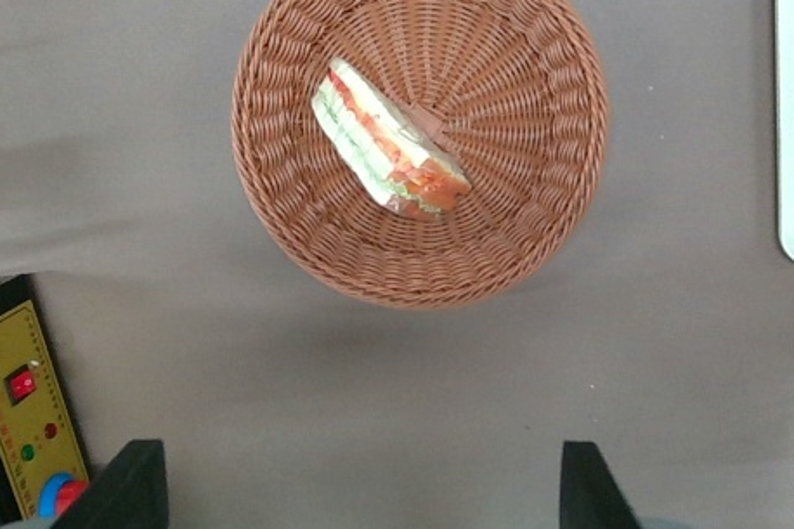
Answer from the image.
Q: is the sandwich over 100 mm wide
Answer yes or no.
A: No
Q: How long is the sandwich please (millimetres)?
A: Somewhere around 144 mm.
Q: From where this photo was taken, how far away is the sandwich (millimetres)?
A: The depth is 471 mm.
